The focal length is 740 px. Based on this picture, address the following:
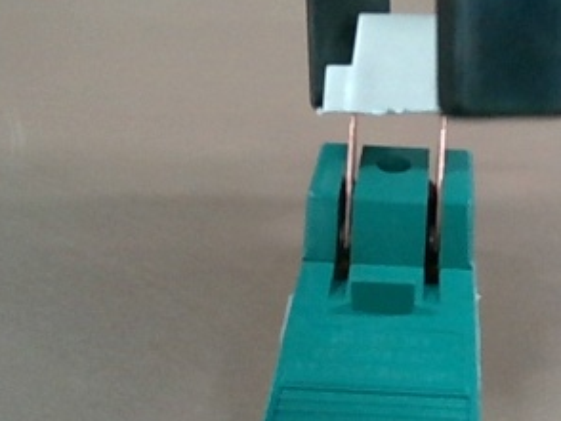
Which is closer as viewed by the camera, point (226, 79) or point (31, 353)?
point (31, 353)

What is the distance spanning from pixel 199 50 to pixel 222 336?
0.22 m

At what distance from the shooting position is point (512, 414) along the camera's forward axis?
176 mm

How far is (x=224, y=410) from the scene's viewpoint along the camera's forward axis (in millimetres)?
187

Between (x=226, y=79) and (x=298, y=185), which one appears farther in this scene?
(x=226, y=79)

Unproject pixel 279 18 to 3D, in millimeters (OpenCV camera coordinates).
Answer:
(1, -107, 428)

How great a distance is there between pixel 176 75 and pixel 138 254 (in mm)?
144

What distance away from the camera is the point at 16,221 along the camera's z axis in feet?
0.88

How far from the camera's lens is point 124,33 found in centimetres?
41.9

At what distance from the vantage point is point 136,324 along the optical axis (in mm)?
219

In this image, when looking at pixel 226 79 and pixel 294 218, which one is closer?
pixel 294 218

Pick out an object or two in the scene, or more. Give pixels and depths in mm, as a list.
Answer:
- load switch [367, 410]: 144 mm

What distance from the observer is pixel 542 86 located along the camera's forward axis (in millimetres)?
122

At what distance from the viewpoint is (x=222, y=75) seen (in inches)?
14.43

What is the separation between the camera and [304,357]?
15.7 centimetres

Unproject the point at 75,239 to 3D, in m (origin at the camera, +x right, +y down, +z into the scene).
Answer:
(-0.066, 0.010, 0.257)

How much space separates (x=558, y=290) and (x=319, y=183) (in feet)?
0.28

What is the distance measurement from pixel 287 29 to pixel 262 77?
6.3cm
